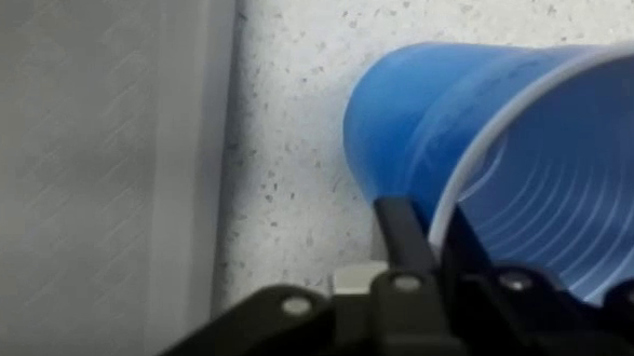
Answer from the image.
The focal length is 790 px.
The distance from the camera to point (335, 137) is 27.5 centimetres.
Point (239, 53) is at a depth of 25.7 centimetres.
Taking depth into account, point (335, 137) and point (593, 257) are 9.4 centimetres apart.
